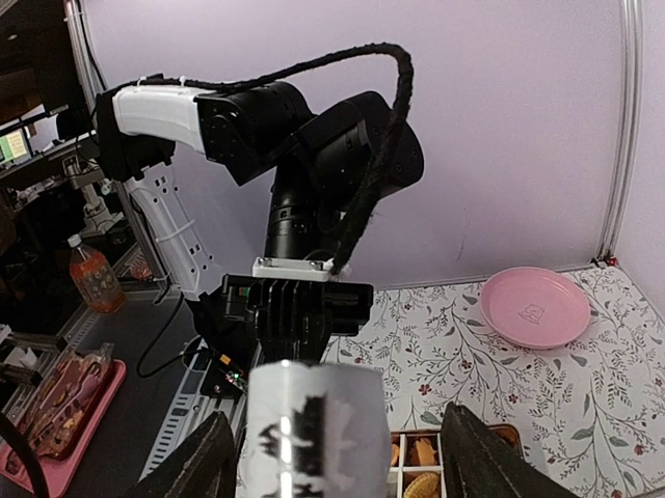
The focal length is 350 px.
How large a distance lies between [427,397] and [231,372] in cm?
29.6

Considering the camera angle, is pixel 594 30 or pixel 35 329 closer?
pixel 594 30

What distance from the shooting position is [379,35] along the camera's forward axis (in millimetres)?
491

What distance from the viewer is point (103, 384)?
507mm

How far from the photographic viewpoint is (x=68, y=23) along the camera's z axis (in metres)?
0.465

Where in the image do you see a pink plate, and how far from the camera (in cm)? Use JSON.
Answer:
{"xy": [535, 306], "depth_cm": 53.9}

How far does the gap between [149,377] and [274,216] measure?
1.571 feet

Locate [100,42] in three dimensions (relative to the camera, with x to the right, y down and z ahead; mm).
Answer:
(-457, -400, 508)

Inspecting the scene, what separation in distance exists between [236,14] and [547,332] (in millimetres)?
725

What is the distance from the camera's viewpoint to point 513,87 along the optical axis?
1.667 feet

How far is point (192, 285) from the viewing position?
1.519ft

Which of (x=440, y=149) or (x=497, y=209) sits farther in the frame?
(x=497, y=209)

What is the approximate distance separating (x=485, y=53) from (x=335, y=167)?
0.449 m

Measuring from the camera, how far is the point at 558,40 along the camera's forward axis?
450mm

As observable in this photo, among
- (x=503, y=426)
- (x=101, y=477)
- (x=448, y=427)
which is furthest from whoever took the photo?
(x=101, y=477)

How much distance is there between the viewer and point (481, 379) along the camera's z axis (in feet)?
1.483

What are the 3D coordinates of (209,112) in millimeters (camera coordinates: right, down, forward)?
(-96, -104, 250)

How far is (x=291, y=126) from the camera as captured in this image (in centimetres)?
26.2
